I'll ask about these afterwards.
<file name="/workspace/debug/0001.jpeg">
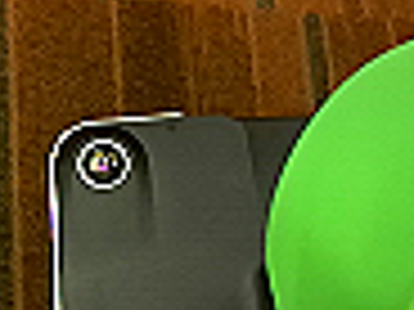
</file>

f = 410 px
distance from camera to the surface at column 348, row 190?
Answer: 10.7 cm.
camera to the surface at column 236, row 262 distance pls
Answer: 43.4 cm.
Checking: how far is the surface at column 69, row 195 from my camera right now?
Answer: 42.9 cm.
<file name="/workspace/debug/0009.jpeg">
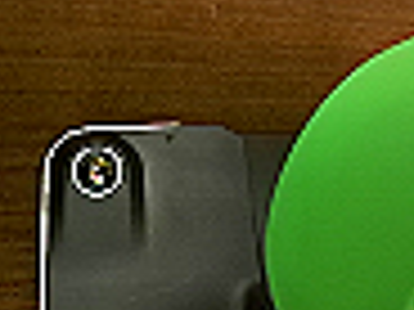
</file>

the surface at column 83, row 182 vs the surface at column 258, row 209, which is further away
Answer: The surface at column 258, row 209.
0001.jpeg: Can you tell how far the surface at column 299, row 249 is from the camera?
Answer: 12.1 cm.
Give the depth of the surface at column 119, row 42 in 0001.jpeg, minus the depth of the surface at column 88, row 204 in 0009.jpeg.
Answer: 32.9 cm.
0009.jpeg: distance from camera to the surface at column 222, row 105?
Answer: 65.5 cm.
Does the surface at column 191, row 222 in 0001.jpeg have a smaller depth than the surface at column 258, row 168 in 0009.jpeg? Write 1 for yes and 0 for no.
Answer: 1
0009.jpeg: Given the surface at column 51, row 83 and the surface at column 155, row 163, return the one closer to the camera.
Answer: The surface at column 155, row 163.
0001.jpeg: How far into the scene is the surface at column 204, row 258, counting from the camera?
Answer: 43.0 cm.
